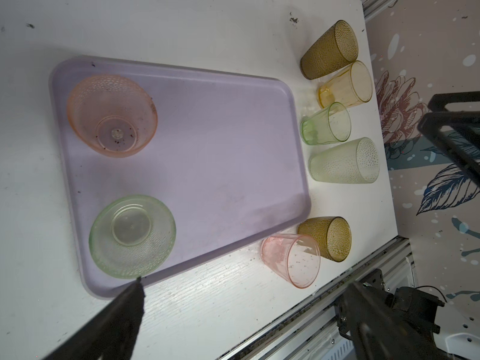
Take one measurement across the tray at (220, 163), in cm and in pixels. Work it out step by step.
Physical size ~ 38.2 cm
Edges: (66, 181), (299, 143)
Apparent size = sqrt((299 - 66)**2 + (181 - 143)**2) = 236 px
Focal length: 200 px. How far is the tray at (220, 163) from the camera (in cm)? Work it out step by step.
Depth = focal length * physical size / apparent size = 200 * 38.2 / 236 = 32.4 cm
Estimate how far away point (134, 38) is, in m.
0.28
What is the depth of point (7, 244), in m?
0.20
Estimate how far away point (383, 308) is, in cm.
7.5
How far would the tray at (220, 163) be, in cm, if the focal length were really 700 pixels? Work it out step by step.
Depth = focal length * physical size / apparent size = 700 * 38.2 / 236 = 113.3 cm
